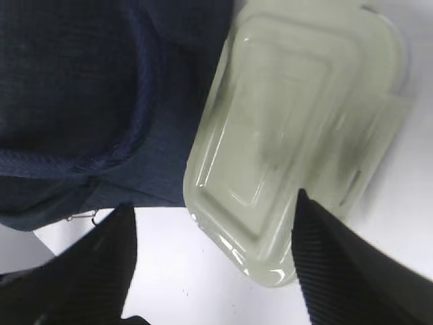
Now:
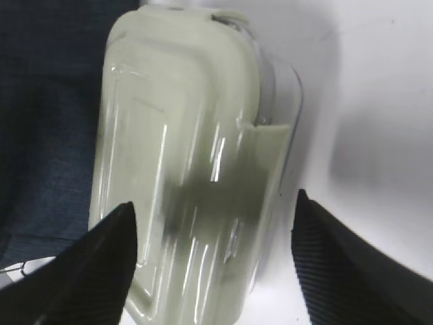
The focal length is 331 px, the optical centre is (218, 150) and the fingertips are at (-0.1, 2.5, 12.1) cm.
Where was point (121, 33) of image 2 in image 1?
[262, 12]
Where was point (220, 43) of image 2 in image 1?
[374, 27]
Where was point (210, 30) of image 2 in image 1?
[365, 18]
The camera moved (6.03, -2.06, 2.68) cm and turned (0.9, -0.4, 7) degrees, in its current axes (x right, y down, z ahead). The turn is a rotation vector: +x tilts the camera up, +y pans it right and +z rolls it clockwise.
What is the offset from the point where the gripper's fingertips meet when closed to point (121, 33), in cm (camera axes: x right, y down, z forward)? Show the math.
Same point in image 1: (262, 12)
Lens distortion: small
Without the rotation = (262, 12) rotated by (-0.9, 0.4, -7) degrees = (247, 14)
Disparity in x = 247 - 121 = 126 px
Pixels from centre = 247 - 218 = 29 px
Depth = (focal length · move right - pixels from centre · move ahead) / disparity = (331 · 6.03 - 29 · 2.68) / 126 = (1995.93 - 77.72) / 126 = 1918.21 / 126 = 15.2 cm
Right of the camera = (x - centre x) · depth / focal length = (121 - 218) · 15.2 / 331 = -4.5 cm
Down from the camera = (y - centre y) · depth / focal length = (33 - 150) · 15.2 / 331 = -5.4 cm
From the fingertips = (right, down, depth) - fingertips = (-4.5, -5.4, 15.2) - (-0.1, 2.5, 12.1) = (-4.4, -7.9, 3.1) cm
Is that point where the fingertips would close? no
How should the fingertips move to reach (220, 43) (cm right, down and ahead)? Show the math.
Same point in image 1: (374, 27)
Lens distortion: small
Without the rotation = (374, 27) rotated by (-0.9, 0.4, -7) degrees = (360, 14)
Disparity in x = 360 - 220 = 140 px
Pixels from centre = 360 - 218 = 142 px
Depth = (focal length · move right - pixels from centre · move ahead) / disparity = (331 · 6.03 - 142 · 2.68) / 140 = (1995.93 - 380.56) / 140 = 1615.37 / 140 = 11.5 cm
Right of the camera = (x - centre x) · depth / focal length = (220 - 218) · 11.5 / 331 = 0.1 cm
Down from the camera = (y - centre y) · depth / focal length = (43 - 150) · 11.5 / 331 = -3.7 cm
From the fingertips = (right, down, depth) - fingertips = (0.1, -3.7, 11.5) - (-0.1, 2.5, 12.1) = (0.2, -6.2, -0.6) cm
Is that point where the fingertips would close? no
